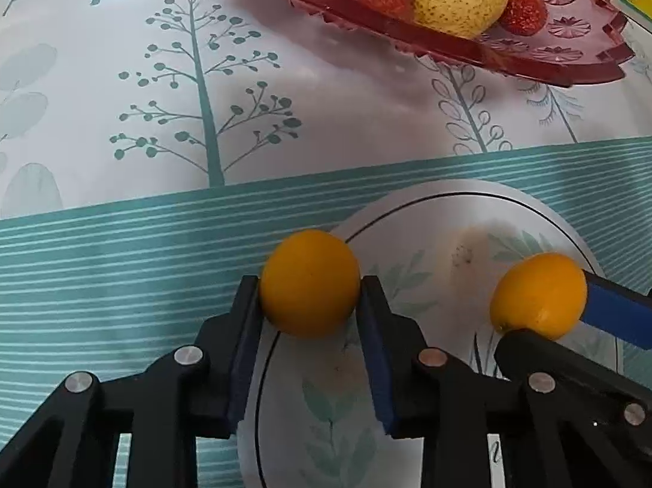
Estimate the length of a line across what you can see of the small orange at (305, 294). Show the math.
Real span ≈ 3.4 cm
Endpoints: (292, 335), (327, 232)
Span in pixels = sqrt((327 - 292)^2 + (335 - 232)^2) = 109 px
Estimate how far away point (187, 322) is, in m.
0.124
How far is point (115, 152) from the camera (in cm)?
14.4
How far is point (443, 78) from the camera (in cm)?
18.1
